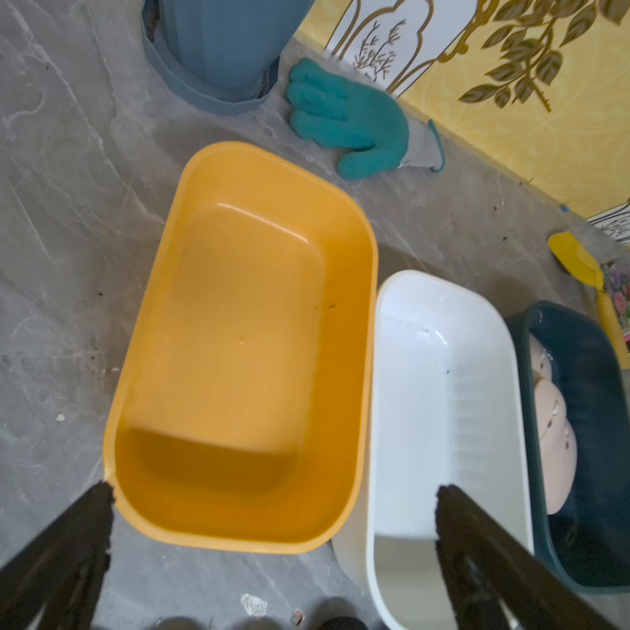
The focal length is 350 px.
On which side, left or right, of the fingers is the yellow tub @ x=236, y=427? left
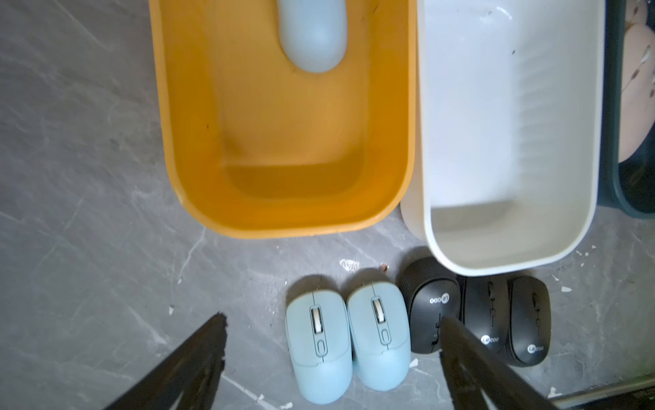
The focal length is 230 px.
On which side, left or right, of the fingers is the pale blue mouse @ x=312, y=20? left
